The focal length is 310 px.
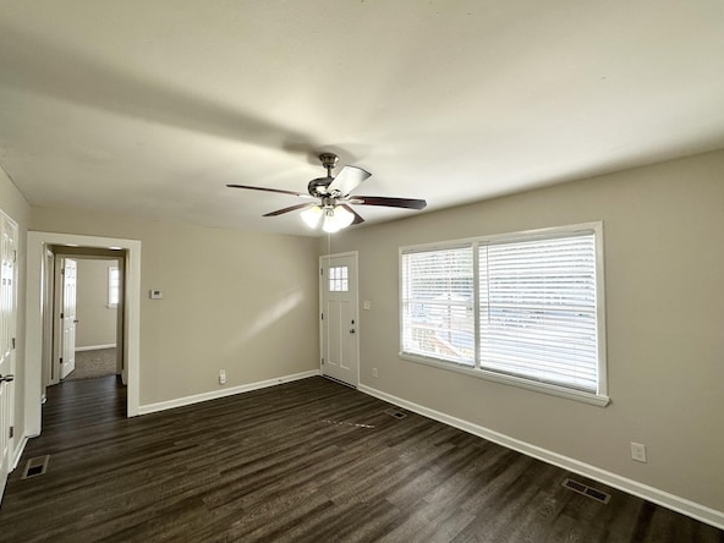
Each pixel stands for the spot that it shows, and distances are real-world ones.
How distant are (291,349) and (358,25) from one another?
4712 mm

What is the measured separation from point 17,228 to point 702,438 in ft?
18.1

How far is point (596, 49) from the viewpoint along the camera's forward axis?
3.98 feet

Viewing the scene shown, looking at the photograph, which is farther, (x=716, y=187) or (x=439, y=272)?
(x=439, y=272)

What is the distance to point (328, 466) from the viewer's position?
264cm

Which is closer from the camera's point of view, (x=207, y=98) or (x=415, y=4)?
(x=415, y=4)

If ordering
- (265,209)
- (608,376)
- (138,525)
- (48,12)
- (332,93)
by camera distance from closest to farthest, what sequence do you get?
(48,12), (332,93), (138,525), (608,376), (265,209)

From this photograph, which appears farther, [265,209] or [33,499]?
[265,209]

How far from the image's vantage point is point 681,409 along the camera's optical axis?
214 cm

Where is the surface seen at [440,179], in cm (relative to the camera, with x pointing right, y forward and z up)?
(65, 259, 76)

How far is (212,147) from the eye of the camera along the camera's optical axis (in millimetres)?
1955

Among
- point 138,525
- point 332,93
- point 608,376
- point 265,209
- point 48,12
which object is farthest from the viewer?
point 265,209

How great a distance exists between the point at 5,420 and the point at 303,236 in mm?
3886

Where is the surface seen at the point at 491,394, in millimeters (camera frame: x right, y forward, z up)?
(1316, 3142, -1262)

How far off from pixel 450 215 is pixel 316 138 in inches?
83.5

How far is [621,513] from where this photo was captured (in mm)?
2098

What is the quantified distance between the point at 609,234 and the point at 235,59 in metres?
2.80

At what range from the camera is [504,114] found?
5.38ft

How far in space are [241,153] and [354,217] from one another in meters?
0.86

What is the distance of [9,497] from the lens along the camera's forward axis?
2.20 m

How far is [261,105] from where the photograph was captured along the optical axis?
153 centimetres

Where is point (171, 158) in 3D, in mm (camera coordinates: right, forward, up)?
(-1294, 2107, 764)

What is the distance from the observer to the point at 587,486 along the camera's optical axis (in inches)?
93.9
